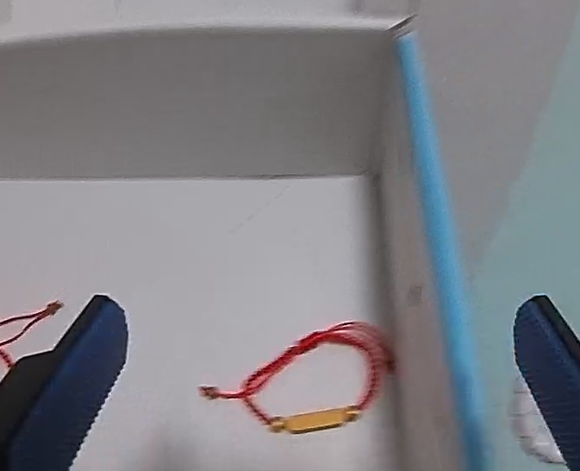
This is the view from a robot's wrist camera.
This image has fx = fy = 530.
**Question:** Can you tell me whether point (355, 57) or point (431, 141) is closer to the camera? Answer in a sentence.
**Answer:** Comparing how far point (355, 57) and point (431, 141) are from the camera, the nearer is point (431, 141).

**Question:** Determine whether point (112, 448) or point (555, 249) is closer to the camera. Answer in a sentence.
**Answer:** Weighing point (112, 448) against point (555, 249) for camera distance, the nearer is point (112, 448).

**Question:** Along the viewing direction, how far away is point (165, 109)? A rough figure will do. Answer in a sentence.
**Answer:** Relative to the camera, point (165, 109) sits at a depth of 11 in.

**Question:** how far is point (355, 57) from point (431, 141) in real life
A rough figure will do. Tell me briefly.
**Answer:** Straight-line distance, point (431, 141) to point (355, 57): 3 in.

**Question:** Depth-wise, point (138, 243) or point (525, 407): which comes first? Answer in a sentence.
**Answer:** Measured from the camera, the closer of point (138, 243) and point (525, 407) is point (525, 407).

